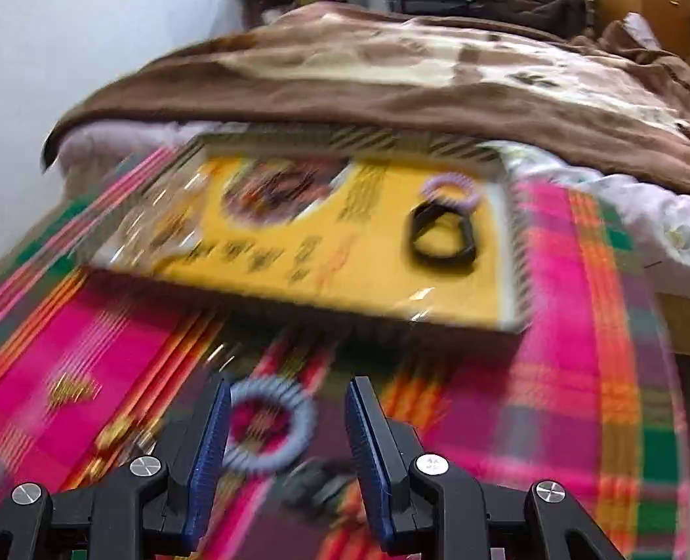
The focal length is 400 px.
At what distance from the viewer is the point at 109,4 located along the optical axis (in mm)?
1181

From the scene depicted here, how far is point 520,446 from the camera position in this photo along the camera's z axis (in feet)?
0.608

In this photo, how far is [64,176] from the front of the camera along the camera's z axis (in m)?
0.701

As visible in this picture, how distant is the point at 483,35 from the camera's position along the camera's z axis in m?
1.319

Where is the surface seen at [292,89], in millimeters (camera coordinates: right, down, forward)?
(-92, -374, 726)

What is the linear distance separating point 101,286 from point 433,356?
248 millimetres

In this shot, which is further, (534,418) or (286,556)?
(534,418)

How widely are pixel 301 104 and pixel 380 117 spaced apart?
0.150 metres

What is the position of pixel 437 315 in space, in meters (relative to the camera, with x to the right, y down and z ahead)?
(0.059, 0.022, 0.251)

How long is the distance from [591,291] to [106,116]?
2.638 feet

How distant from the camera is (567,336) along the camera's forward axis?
23.5cm

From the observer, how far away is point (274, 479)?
0.585ft

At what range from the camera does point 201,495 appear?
0.071m

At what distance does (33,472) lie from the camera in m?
0.165

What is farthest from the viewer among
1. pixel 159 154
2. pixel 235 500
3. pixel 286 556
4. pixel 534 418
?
pixel 159 154

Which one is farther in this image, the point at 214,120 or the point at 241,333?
the point at 214,120

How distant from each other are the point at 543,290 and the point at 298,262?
0.590 ft

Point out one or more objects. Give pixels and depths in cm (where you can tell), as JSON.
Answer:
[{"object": "yellow box lid", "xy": [509, 255], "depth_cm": 28.1}, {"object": "pale blue coil ring", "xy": [271, 428]}, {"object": "black band", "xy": [441, 237]}, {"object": "purple coil ring", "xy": [450, 189]}]
